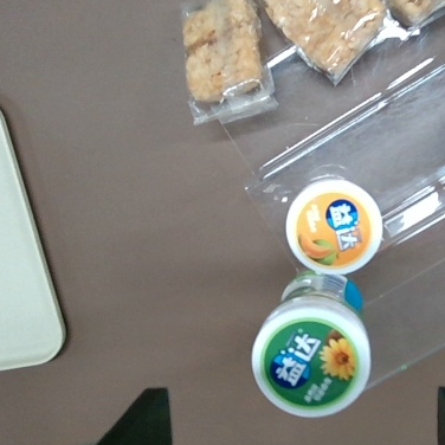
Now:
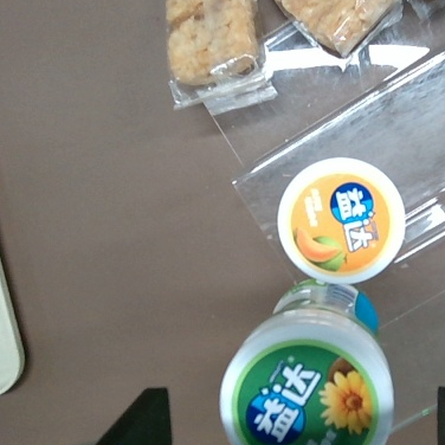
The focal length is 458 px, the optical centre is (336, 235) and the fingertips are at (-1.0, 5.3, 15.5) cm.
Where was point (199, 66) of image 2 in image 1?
[213, 88]
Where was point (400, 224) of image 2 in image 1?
[378, 229]
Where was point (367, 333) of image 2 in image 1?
[353, 312]
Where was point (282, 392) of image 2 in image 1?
[294, 352]
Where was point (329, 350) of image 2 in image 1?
[326, 325]
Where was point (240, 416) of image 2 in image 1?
[266, 368]
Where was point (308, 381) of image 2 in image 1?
[312, 345]
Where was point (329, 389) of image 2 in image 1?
[326, 350]
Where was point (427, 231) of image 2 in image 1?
[401, 231]
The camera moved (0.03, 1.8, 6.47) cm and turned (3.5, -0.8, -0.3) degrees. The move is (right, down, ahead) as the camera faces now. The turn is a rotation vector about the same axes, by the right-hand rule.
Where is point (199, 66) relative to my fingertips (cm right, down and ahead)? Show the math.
Match in image 1: (213, 88)
Lens distortion: small
With the camera's turn undone = (213, 88) rotated by (-3.5, 0.8, 0.3) degrees = (223, 118)
Shift in y = 118 − 66 = 52 px
Pixels from centre = 118 − 235 = -117 px
Depth = (focal length × move down − pixels from centre × move ahead) ÷ shift = (458 × 1.8 − (-117) × 6.47) ÷ 52 = (824.4 − (-756.99)) ÷ 52 = 1581.39 ÷ 52 = 30.4 cm
Right of the camera = (x − centre x) × depth ÷ focal length = (199 − 336) × 30.4 ÷ 458 = -9.1 cm
Down from the camera = (y − centre y) × depth ÷ focal length = (66 − 235) × 30.4 ÷ 458 = -11.2 cm
Offset = (right, down, depth) − fingertips = (-9.1, -11.2, 30.4) − (-1.0, 5.3, 15.5) = (-8.1, -16.5, 14.9) cm
Between the fingers? no
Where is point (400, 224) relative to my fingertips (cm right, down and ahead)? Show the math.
Match in image 1: (378, 229)
Lens distortion: small
With the camera's turn undone = (378, 229) rotated by (-3.5, 0.8, 0.3) degrees = (384, 257)
Shift in y = 257 − 224 = 33 px
Pixels from centre = 257 − 235 = 22 px
Depth = (focal length × move down − pixels from centre × move ahead) ÷ shift = (458 × 1.8 − 22 × 6.47) ÷ 33 = (824.4 − 142.34) ÷ 33 = 682.06 ÷ 33 = 20.7 cm
Right of the camera = (x − centre x) × depth ÷ focal length = (400 − 336) × 20.7 ÷ 458 = 2.9 cm
Down from the camera = (y − centre y) × depth ÷ focal length = (224 − 235) × 20.7 ÷ 458 = -0.5 cm
Offset = (right, down, depth) − fingertips = (2.9, -0.5, 20.7) − (-1.0, 5.3, 15.5) = (3.9, -5.8, 5.2) cm
Between the fingers? no
